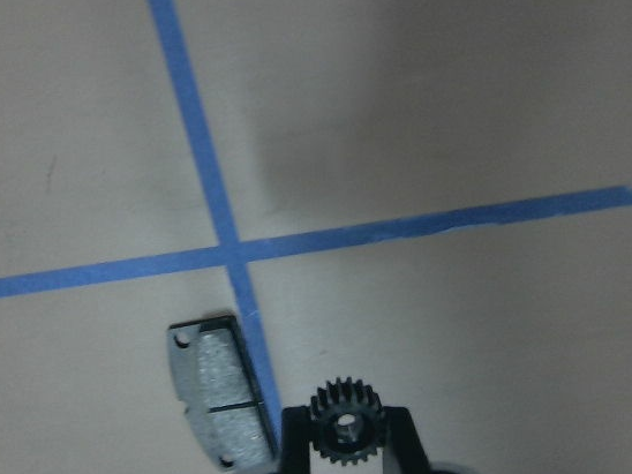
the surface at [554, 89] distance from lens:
8.7 inches
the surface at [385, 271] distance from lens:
9.8 inches
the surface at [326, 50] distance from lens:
8.6 inches
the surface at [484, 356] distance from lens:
10.3 inches
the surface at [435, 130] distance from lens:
9.0 inches
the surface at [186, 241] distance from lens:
9.6 inches
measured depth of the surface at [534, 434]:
10.9 inches
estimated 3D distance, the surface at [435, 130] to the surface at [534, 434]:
6.6 inches
